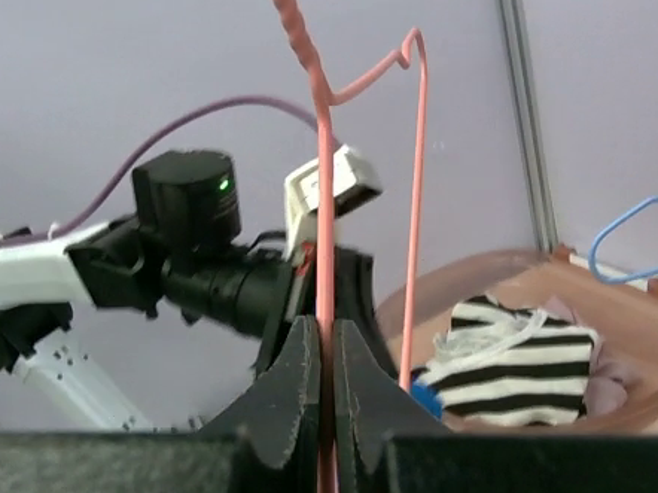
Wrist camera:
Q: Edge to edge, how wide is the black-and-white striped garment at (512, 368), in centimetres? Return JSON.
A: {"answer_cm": 18.6}
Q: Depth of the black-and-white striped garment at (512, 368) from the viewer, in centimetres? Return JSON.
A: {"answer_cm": 68.6}
